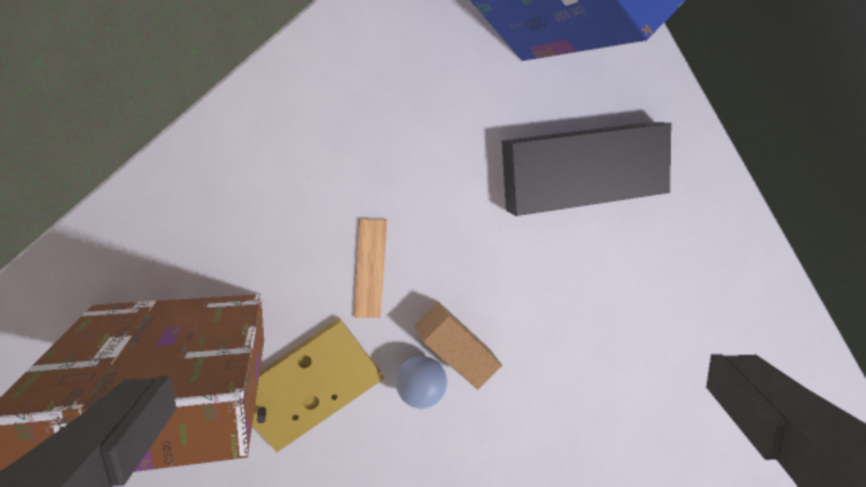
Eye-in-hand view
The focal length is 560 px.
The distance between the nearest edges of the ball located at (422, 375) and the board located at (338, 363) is 0.4 inches.
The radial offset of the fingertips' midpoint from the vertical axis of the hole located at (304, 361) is 6.3 inches.
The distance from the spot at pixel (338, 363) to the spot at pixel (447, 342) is 3.6 inches.
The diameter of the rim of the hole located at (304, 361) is 0.5 inches.
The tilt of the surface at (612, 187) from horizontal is 0 deg.
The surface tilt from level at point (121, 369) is 90 deg.
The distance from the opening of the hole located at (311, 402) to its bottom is 0.2 inches.
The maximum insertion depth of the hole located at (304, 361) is 0.3 inches.
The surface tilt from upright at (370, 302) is 90 deg.
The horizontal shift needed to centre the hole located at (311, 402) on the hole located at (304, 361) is 1.5 inches.
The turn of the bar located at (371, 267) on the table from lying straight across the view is 85 deg.
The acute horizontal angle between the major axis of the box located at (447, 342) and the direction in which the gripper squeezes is 48 deg.
